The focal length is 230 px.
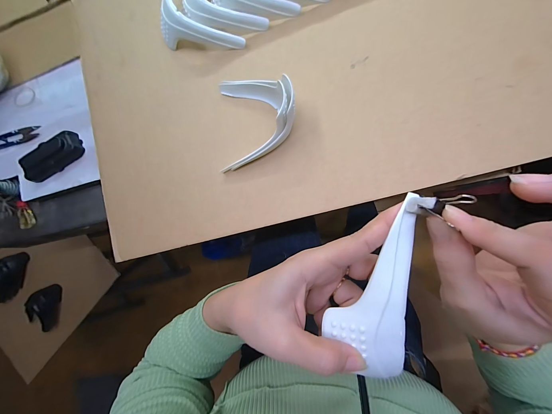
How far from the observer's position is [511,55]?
237 millimetres

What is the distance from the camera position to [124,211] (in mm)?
292

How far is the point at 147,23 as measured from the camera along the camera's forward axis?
30.9 centimetres

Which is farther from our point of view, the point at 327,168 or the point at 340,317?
the point at 327,168

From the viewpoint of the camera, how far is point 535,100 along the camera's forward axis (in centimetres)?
22.9

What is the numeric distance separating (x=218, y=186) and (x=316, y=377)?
22.1 cm

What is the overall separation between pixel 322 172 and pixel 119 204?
253 millimetres

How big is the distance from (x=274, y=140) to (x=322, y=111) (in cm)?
6.9

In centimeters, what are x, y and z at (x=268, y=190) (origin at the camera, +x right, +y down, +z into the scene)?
(-0.8, -1.9, 26.7)

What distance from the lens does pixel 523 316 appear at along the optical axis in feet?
0.416

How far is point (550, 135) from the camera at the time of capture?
228mm

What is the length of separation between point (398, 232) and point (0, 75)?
691mm

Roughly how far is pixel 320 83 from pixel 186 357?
32.7 centimetres

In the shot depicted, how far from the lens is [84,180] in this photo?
416mm

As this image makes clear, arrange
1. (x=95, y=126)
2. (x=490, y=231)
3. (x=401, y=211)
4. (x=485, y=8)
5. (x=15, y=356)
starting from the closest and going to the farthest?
(x=490, y=231) < (x=401, y=211) < (x=485, y=8) < (x=95, y=126) < (x=15, y=356)

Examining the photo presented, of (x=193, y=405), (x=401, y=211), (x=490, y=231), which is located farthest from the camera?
(x=193, y=405)

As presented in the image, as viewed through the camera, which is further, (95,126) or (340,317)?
(95,126)

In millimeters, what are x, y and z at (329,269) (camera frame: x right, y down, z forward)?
(36, 42, 155)

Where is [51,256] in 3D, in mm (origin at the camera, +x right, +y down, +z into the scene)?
(-687, 152, 712)

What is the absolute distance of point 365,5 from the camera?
26.4 cm

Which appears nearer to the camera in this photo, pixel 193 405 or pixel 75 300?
pixel 193 405

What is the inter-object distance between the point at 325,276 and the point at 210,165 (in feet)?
0.641

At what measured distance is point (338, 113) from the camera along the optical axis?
26.3 cm
